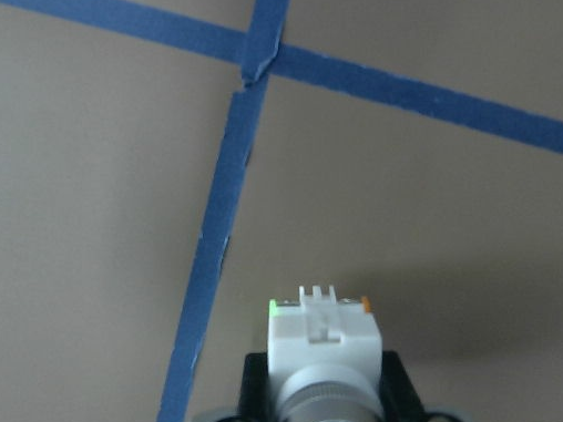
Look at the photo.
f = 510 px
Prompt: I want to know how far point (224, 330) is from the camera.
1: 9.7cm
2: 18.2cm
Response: 2

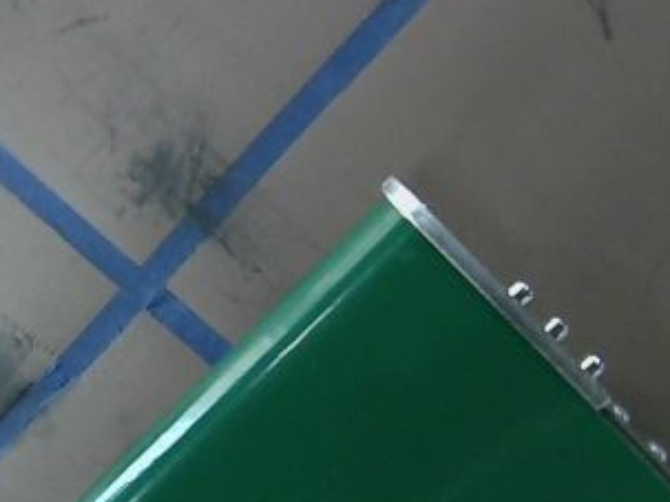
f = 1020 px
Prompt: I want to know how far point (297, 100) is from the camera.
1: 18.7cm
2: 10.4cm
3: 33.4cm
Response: 3

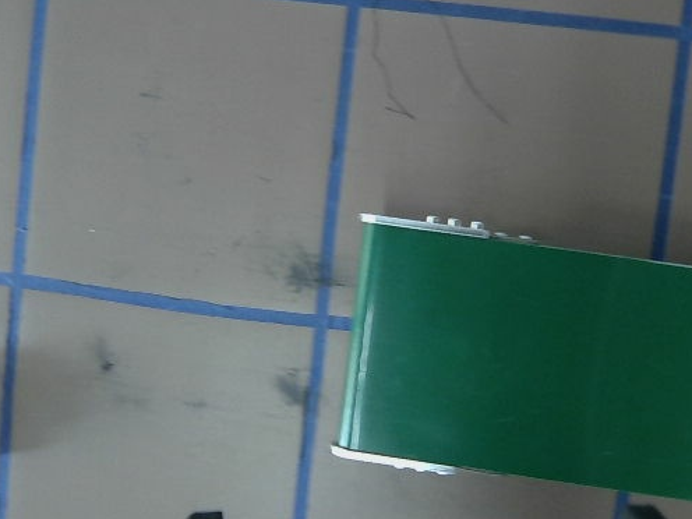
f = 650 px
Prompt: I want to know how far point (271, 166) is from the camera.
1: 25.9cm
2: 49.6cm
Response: 2

